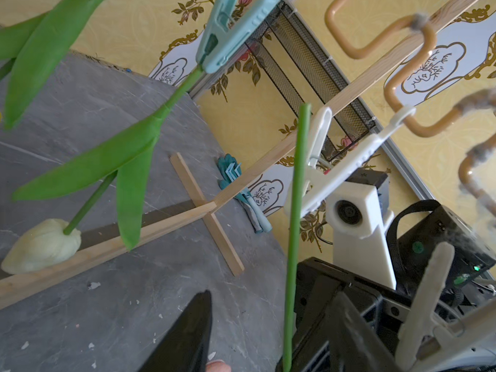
**Question:** Operator question: is the white flower on the right of the gripper? Write 1 for yes and 0 for no.
**Answer:** 0

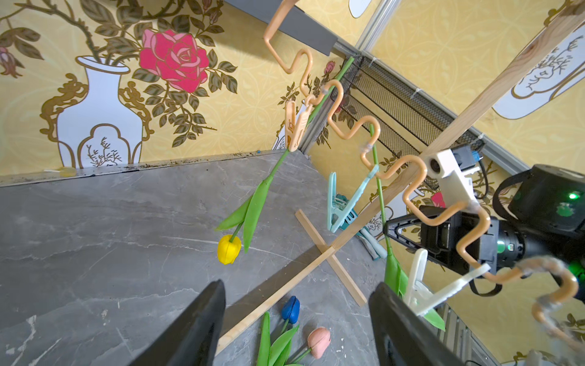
**Question:** Operator question: is the pink tulip near (319, 342) on the right of the gripper? Write 1 for yes and 0 for no.
**Answer:** 1

